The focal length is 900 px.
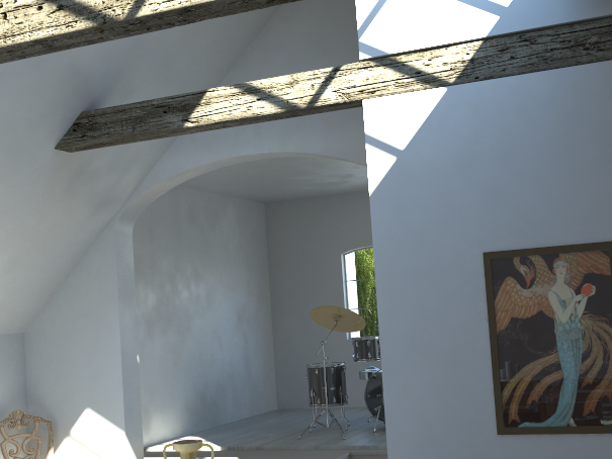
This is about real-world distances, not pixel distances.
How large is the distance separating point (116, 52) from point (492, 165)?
2.71 metres

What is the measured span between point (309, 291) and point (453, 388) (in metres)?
7.41

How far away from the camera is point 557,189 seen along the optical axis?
504 cm

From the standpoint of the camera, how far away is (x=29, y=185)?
6568mm

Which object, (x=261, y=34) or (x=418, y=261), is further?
(x=261, y=34)

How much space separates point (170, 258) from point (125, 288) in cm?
265

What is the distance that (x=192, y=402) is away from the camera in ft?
34.6

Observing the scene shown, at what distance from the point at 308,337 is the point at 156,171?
5.47 meters

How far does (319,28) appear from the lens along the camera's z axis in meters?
7.08

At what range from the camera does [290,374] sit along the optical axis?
1259 cm

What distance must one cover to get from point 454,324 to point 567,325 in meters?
0.64

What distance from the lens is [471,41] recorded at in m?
5.35

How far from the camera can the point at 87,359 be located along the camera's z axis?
775 cm

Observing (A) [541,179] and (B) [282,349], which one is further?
(B) [282,349]

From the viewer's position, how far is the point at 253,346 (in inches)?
478

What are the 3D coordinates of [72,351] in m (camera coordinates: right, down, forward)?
(-2.03, 1.06, 7.82)

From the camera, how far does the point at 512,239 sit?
5.12 metres

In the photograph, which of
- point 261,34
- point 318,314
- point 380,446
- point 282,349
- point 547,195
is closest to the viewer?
point 547,195

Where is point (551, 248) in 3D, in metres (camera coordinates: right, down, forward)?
(1.38, 0.11, 5.02)

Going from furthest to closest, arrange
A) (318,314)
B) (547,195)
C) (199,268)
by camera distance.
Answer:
1. (199,268)
2. (318,314)
3. (547,195)

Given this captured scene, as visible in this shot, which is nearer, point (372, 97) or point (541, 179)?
point (541, 179)

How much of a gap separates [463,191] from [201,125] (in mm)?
1854

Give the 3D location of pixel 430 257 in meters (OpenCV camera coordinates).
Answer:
(0.74, 0.17, 5.31)
